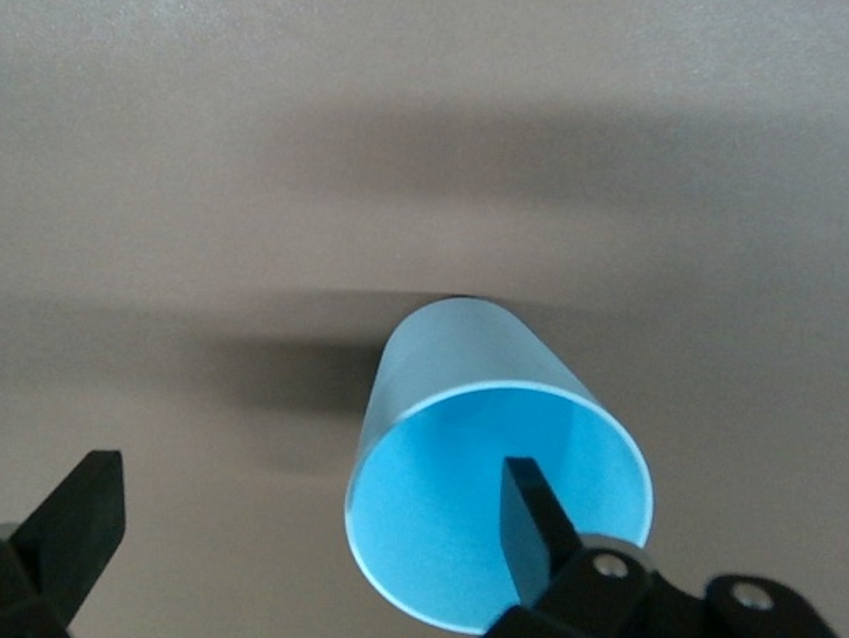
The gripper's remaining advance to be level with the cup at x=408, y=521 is 2.8 centimeters.
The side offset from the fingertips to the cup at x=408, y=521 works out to 2.7 centimeters right.
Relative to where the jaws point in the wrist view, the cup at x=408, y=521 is 2.3 centimeters down.
